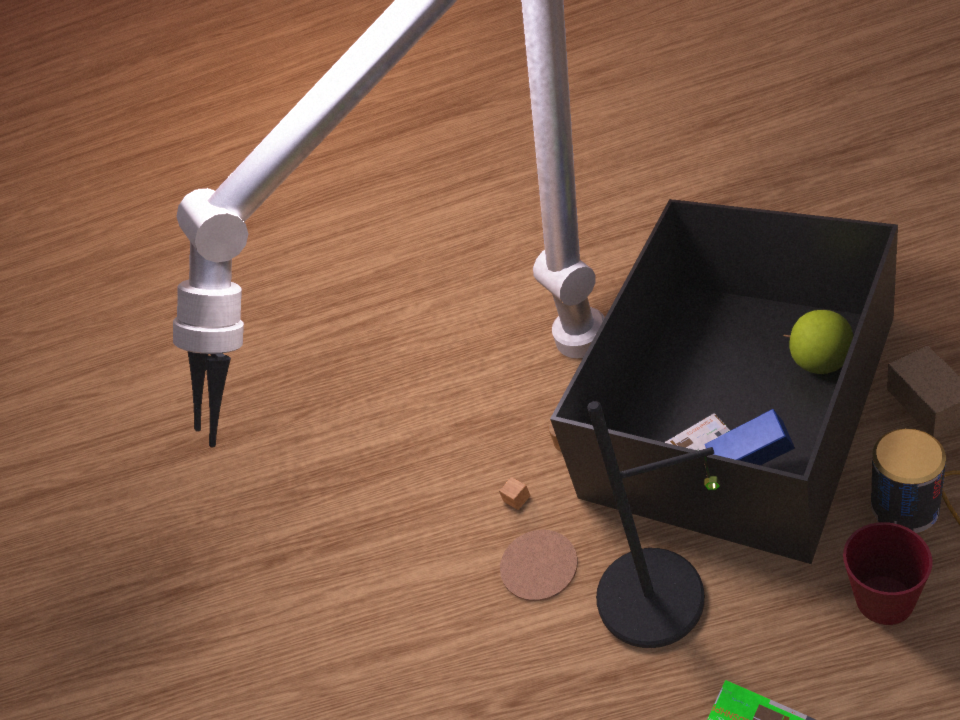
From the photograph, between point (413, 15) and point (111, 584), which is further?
point (111, 584)

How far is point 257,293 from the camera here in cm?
176.0

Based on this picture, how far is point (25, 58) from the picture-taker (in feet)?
9.022

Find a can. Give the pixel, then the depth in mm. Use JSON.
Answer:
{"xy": [907, 479], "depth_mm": 1059}

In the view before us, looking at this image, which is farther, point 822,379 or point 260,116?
point 260,116

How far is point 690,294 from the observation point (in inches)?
57.92

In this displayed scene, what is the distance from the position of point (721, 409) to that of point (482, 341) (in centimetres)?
39.3

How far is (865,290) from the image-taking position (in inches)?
52.10

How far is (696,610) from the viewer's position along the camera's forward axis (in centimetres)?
112.6

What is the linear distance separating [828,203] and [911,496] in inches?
23.62

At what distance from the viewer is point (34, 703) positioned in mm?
1303

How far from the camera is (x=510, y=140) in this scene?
1863mm

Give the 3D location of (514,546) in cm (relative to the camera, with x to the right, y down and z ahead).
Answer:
(4.4, 23.8, 126.0)

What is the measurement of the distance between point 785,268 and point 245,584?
0.857 metres

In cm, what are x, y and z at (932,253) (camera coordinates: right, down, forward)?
(64.3, -15.1, 140.2)

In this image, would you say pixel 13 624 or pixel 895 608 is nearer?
pixel 895 608

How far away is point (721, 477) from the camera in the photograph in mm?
1091

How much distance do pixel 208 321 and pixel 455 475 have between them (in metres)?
0.422

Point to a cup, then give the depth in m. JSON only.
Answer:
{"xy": [887, 570], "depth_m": 1.096}
